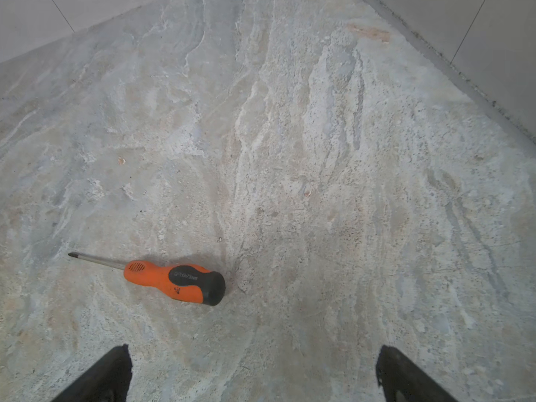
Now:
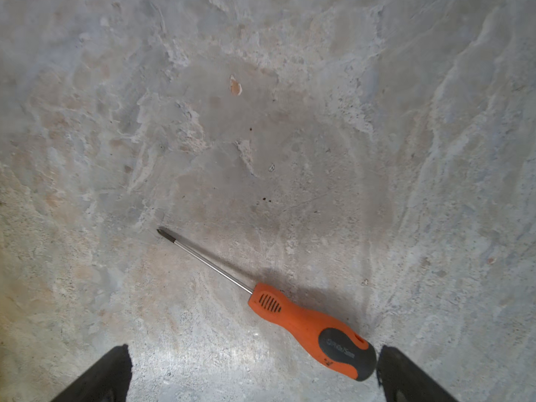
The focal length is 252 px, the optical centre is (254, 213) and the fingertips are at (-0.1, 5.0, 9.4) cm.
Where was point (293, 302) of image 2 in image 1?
[159, 265]
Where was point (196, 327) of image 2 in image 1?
[92, 320]
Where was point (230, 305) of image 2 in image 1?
[119, 293]
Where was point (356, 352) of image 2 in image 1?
[198, 275]
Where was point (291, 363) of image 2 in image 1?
[172, 327]
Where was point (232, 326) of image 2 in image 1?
[121, 310]
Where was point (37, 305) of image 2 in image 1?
out of view
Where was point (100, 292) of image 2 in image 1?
[21, 316]
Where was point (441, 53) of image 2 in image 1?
[233, 107]
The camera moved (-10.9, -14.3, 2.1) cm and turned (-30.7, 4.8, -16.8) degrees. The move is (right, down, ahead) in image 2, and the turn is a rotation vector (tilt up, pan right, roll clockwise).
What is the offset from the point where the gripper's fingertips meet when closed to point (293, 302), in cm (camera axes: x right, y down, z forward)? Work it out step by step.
In image 1: (159, 265)
Lens distortion: small
Corrected for the turn = (159, 265) rotated by (30.7, -4.8, 16.8) degrees = (135, 90)
Shift in y = 90 - 302 = -212 px
Pixels from centre = 90 - 213 = -123 px
Depth = (focal length * move down - pixels from centre * move ahead) / shift = (252 * (-14.3) - (-123) * 2.1) / (-212) = (-3603.6 - (-258.3)) / (-212) = -3345.3 / (-212) = 15.8 cm
Right of the camera ~ 2.4 cm
Down from the camera ~ 5.2 cm
From the fingertips = (right, down, depth) - fingertips = (2.4, 5.2, 15.8) - (-0.1, 5.0, 9.4) = (2.5, 0.2, 6.4) cm
Between the fingers? no
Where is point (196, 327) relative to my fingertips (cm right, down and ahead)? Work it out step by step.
In image 1: (92, 320)
Lens distortion: small
Corrected for the turn = (92, 320) rotated by (30.7, -4.8, 16.8) degrees = (60, 127)
Shift in y = 127 - 327 = -200 px
Pixels from centre = 127 - 213 = -86 px
Depth = (focal length * move down - pixels from centre * move ahead) / shift = (252 * (-14.3) - (-86) * 2.1) / (-200) = (-3603.6 - (-180.6)) / (-200) = -3423 / (-200) = 17.1 cm
Right of the camera ~ -4.0 cm
Down from the camera ~ 7.2 cm
From the fingertips = (right, down, depth) - fingertips = (-4.0, 7.2, 17.1) - (-0.1, 5.0, 9.4) = (-3.9, 2.2, 7.7) cm
Between the fingers? no
